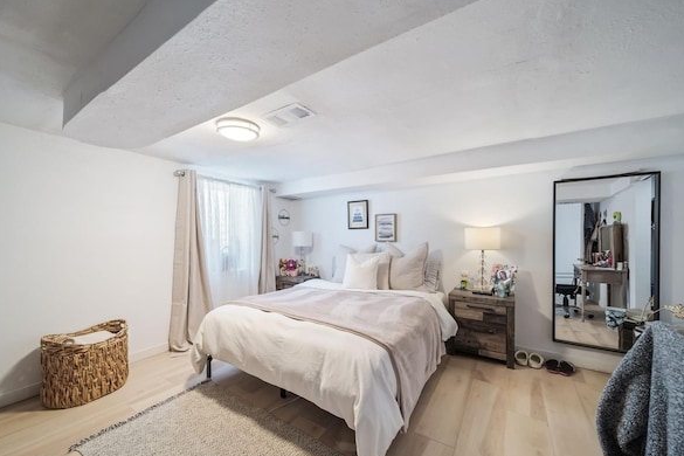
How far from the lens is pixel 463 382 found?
241 cm

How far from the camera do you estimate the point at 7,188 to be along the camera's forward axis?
2017mm

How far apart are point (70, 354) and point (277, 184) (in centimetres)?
310

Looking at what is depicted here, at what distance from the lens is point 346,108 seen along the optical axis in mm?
1813

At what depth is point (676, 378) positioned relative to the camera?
525mm

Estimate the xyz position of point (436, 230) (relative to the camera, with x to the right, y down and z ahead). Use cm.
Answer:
(122, 4, 347)

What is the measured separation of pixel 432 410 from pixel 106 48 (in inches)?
118

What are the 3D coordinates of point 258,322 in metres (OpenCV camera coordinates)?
(-0.65, 0.73, 2.03)

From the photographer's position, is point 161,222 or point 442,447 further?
point 161,222

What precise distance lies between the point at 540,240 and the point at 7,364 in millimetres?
4986

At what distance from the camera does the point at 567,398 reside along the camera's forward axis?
7.22ft

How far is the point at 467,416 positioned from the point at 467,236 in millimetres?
1714

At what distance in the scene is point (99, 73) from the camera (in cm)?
126

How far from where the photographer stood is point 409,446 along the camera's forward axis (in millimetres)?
1686

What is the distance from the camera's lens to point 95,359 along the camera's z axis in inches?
82.0

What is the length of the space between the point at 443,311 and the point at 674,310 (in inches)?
57.6

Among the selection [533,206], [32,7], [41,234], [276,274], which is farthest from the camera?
[276,274]

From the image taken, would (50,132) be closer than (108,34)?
No

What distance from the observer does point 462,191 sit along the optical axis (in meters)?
3.33

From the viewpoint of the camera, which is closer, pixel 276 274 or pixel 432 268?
pixel 432 268

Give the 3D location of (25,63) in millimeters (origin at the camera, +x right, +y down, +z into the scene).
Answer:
(-1658, -859, 1303)

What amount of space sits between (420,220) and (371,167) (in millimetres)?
978

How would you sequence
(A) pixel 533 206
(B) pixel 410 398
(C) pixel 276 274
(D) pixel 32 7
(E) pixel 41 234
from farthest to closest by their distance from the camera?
(C) pixel 276 274
(A) pixel 533 206
(E) pixel 41 234
(B) pixel 410 398
(D) pixel 32 7
